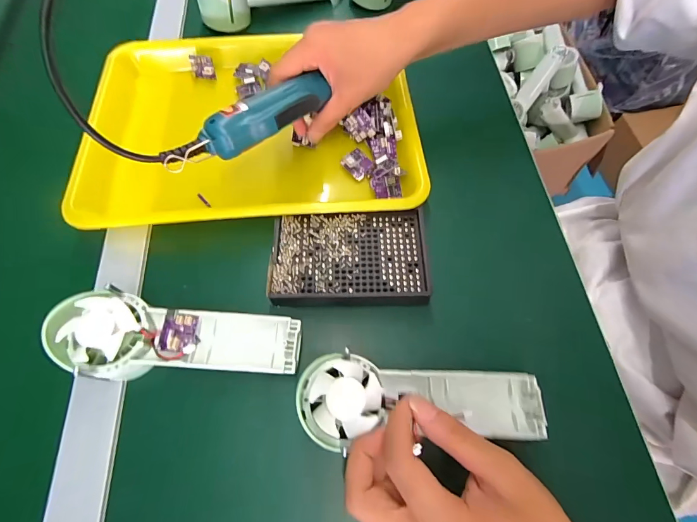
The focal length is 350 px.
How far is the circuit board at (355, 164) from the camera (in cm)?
36.6
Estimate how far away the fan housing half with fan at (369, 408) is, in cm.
25.5
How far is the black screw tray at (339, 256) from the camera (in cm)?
31.6
